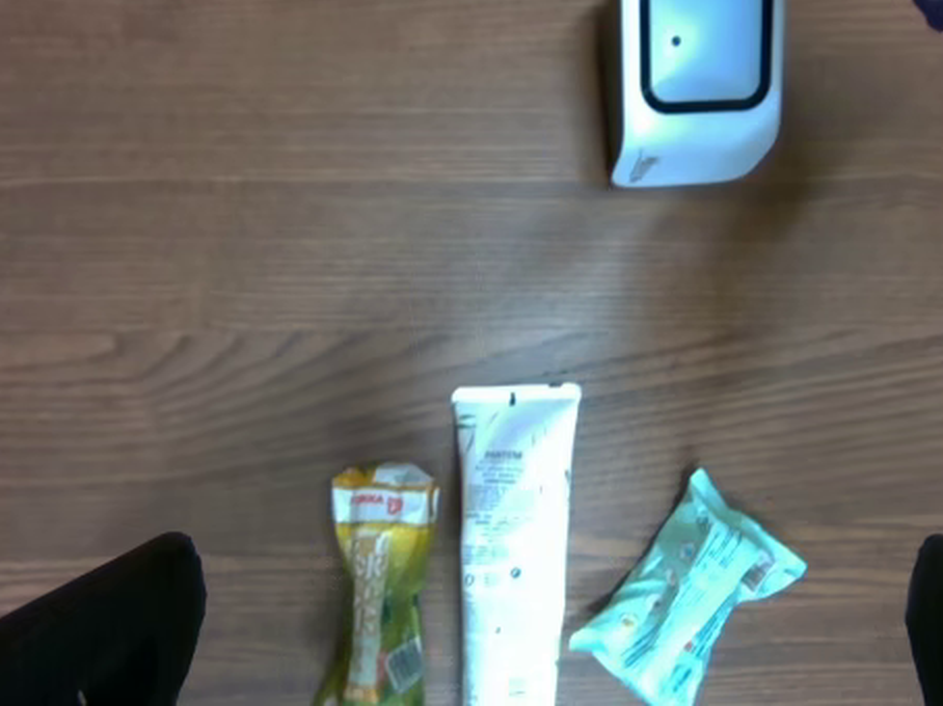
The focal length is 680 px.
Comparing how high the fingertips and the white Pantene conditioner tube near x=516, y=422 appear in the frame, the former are lower.
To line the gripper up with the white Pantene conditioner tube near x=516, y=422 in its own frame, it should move 1.6 cm to the left and 13.7 cm down.
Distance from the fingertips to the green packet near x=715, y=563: 31.1 cm.
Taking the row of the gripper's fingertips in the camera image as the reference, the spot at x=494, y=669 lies below it.
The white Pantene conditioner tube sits 37.4 cm from the camera.
